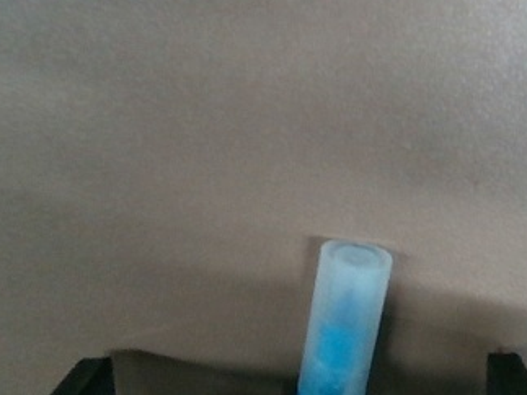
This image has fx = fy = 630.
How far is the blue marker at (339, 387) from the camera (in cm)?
13.6
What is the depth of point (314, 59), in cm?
12.8
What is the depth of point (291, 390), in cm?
14.8
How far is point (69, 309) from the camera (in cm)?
14.3
